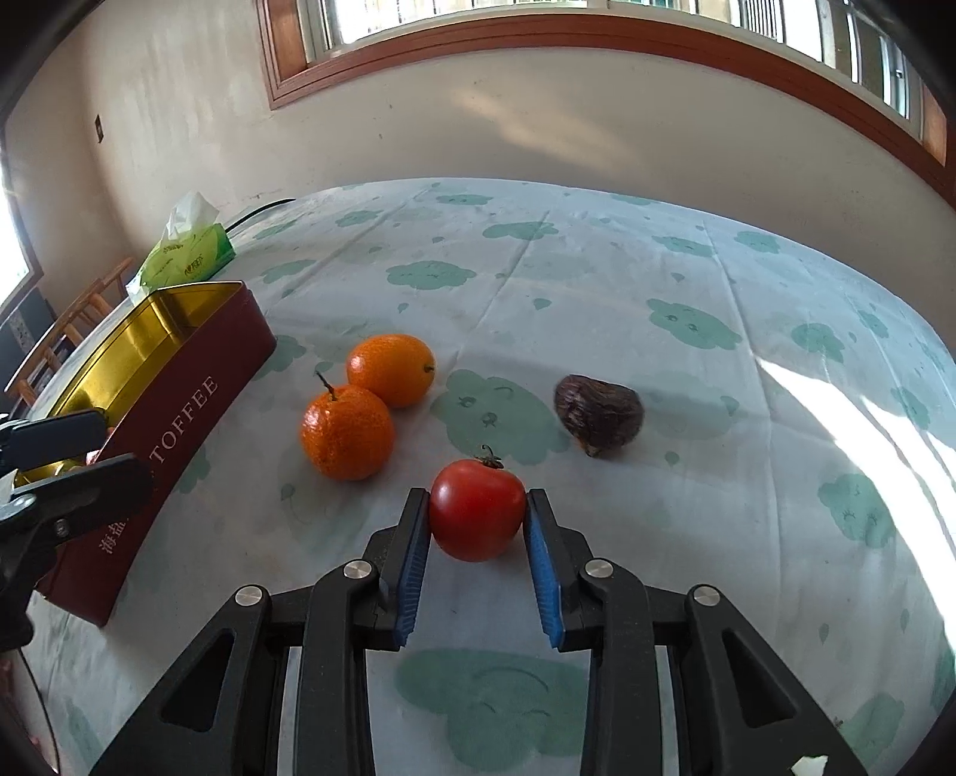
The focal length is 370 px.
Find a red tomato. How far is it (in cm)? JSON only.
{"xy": [476, 507], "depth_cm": 10.4}
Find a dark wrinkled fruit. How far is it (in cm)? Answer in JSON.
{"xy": [602, 416], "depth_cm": 13.1}
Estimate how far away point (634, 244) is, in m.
0.274
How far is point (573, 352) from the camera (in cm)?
19.0
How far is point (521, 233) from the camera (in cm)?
29.5
